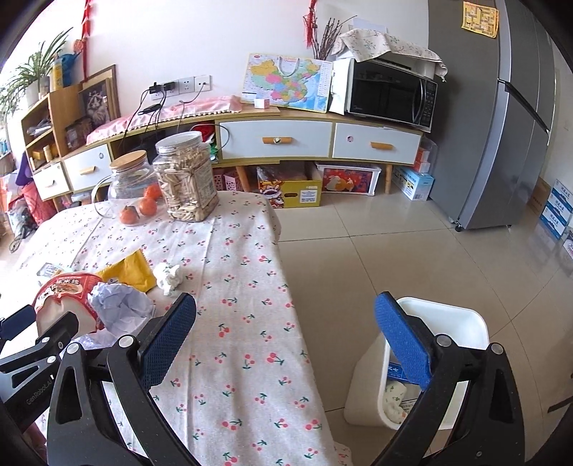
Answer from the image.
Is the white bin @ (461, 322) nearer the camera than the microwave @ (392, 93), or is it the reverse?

The white bin

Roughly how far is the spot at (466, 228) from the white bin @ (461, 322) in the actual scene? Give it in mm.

817 mm

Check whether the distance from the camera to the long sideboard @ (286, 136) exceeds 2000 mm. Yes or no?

No

